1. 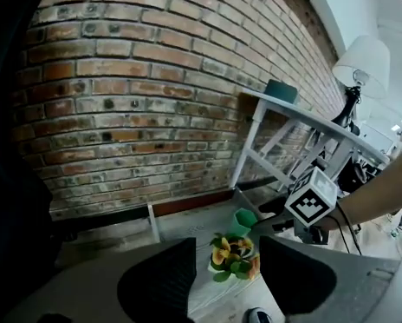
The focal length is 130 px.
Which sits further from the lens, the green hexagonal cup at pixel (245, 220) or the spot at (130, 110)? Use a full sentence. Between the spot at (130, 110) and the green hexagonal cup at pixel (245, 220), the more distant from the lens is the spot at (130, 110).
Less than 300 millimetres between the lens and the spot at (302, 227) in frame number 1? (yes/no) yes
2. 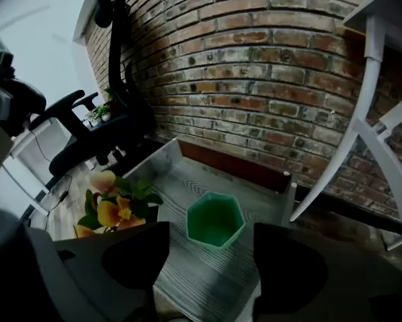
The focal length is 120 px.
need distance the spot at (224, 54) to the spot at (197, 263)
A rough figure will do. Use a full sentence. Taking depth into account, the spot at (224, 54) and the spot at (197, 263) are 581 millimetres apart.
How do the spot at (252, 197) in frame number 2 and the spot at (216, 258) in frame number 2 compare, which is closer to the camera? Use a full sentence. Between the spot at (252, 197) in frame number 2 and the spot at (216, 258) in frame number 2, the one that comes first in depth is the spot at (216, 258) in frame number 2.
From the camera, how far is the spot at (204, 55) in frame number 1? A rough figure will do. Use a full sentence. In camera coordinates, the spot at (204, 55) in frame number 1 has a depth of 431 millimetres.
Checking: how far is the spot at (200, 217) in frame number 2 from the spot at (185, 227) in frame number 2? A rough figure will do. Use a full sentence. The distance separating the spot at (200, 217) in frame number 2 and the spot at (185, 227) in frame number 2 is roughly 69 millimetres.
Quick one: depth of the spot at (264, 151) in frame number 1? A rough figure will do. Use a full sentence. The z-distance from the camera to the spot at (264, 151) in frame number 1 is 517 millimetres.
